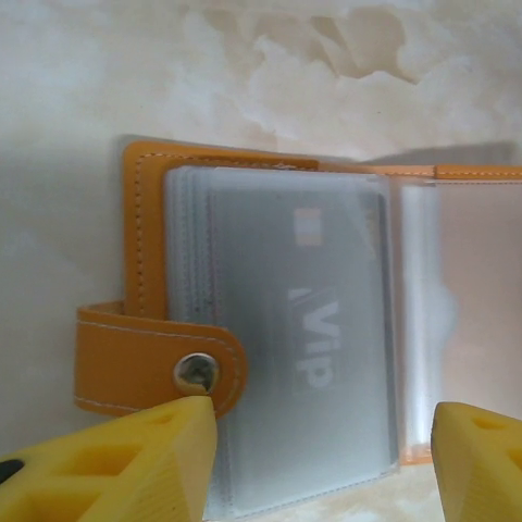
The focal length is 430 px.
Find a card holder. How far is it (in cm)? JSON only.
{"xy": [479, 299], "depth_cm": 14.9}
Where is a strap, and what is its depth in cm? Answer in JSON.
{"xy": [126, 358], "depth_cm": 9.2}
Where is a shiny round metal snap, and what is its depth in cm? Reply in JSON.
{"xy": [196, 372], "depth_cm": 9.3}
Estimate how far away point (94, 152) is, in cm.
11.1
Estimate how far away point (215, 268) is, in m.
0.11
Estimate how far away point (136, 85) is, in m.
0.12
